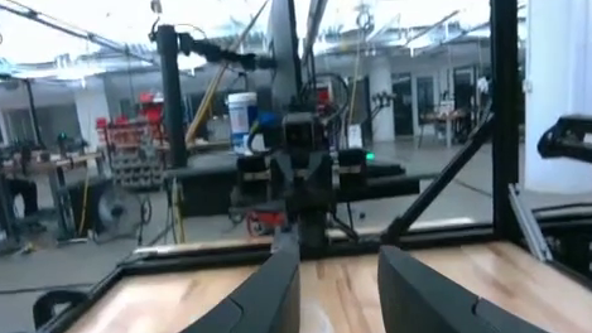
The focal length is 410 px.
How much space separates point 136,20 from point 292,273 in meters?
4.448

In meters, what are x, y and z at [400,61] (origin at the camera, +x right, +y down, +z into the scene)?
(1.092, -1.090, 4.304)

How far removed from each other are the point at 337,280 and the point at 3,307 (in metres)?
2.461

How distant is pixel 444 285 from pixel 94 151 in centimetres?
419.7

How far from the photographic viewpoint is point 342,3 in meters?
4.195

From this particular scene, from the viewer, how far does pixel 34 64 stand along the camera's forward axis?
4.062 metres

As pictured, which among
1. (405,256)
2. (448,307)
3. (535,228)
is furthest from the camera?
(535,228)

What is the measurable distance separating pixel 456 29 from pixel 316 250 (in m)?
4.161

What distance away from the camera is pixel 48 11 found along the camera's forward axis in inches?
153.62

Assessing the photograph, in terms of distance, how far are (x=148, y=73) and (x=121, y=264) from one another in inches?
149.06

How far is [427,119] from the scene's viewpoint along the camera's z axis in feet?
14.520

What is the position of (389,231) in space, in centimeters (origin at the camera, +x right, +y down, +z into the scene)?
(16.6, 11.6, 71.6)

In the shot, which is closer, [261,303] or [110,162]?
[261,303]

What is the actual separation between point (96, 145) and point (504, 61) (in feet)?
13.132

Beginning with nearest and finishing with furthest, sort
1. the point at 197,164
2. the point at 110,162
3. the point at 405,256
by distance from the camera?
the point at 405,256
the point at 197,164
the point at 110,162

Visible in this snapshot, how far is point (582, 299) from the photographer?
48.8cm

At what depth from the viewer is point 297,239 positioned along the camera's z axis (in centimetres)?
69.5

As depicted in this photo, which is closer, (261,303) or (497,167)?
(261,303)

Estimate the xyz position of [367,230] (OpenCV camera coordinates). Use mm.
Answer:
(134, 120, 755)

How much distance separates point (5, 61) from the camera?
401.0cm

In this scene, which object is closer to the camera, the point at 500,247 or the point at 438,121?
the point at 500,247

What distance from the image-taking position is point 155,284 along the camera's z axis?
0.665 meters

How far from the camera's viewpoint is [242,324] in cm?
6.3
